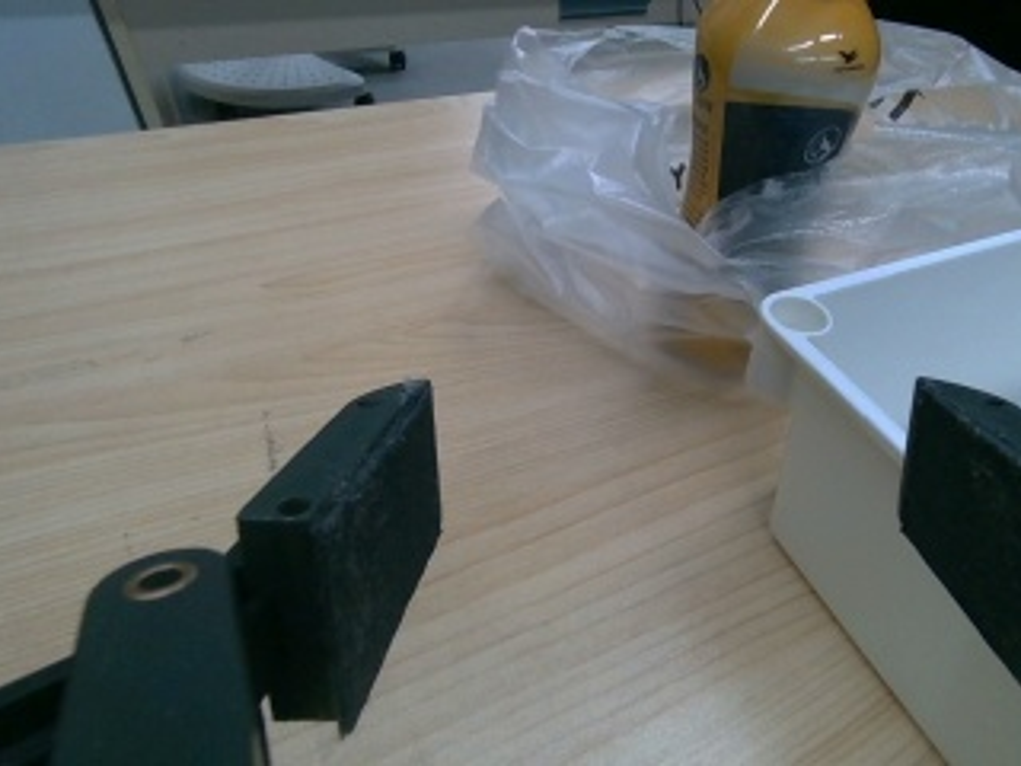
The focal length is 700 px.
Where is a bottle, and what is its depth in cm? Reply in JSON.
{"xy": [786, 52], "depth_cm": 19.9}
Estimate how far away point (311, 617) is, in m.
0.068
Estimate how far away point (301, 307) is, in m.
0.294
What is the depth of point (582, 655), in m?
0.194
